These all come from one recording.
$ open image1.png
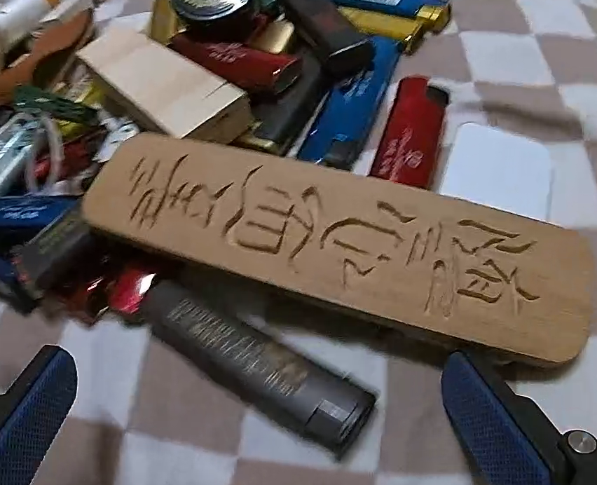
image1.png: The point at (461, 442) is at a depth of 0.101 metres.
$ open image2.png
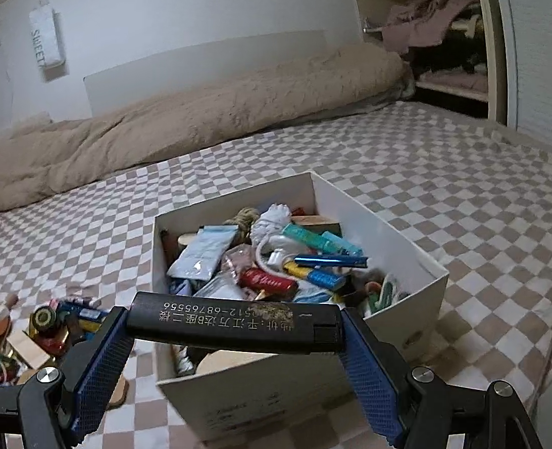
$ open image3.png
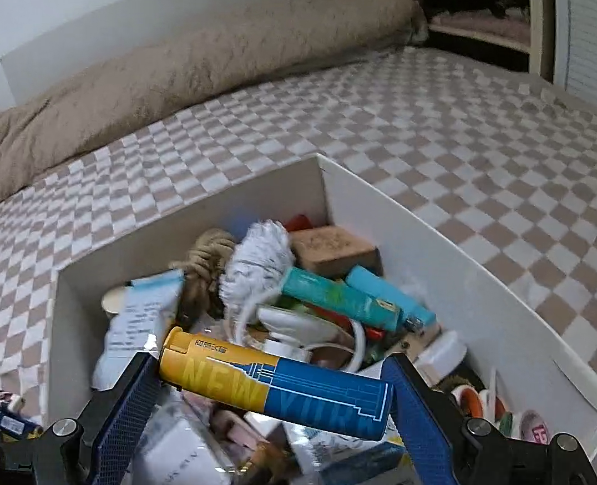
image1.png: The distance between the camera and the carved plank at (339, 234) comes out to 0.123 metres.
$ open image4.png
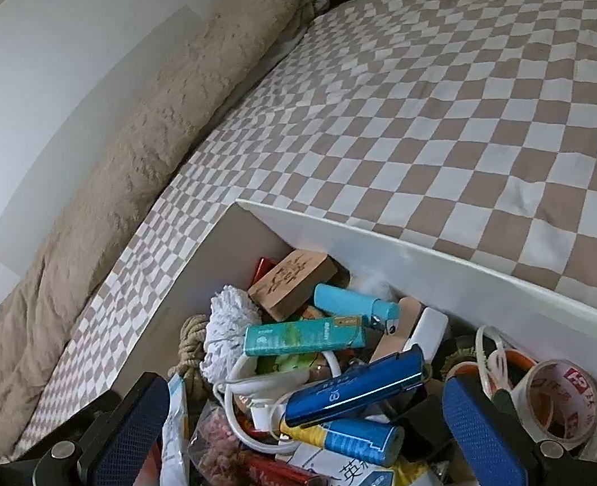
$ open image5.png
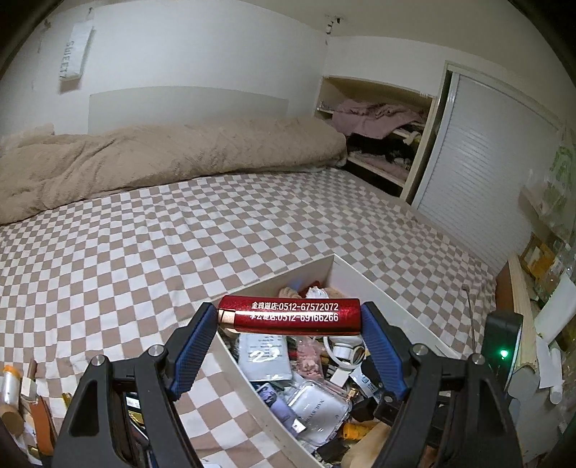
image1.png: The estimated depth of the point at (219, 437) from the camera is 0.114 metres.
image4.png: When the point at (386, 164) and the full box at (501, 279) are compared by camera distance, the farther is the point at (386, 164).
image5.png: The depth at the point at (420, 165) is 0.893 metres.
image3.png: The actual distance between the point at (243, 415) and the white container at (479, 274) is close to 0.164 metres.
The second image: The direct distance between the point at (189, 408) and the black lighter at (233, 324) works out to 0.163 metres.
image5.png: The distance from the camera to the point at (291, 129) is 1.080 metres.
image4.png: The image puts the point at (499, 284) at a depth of 0.113 metres.
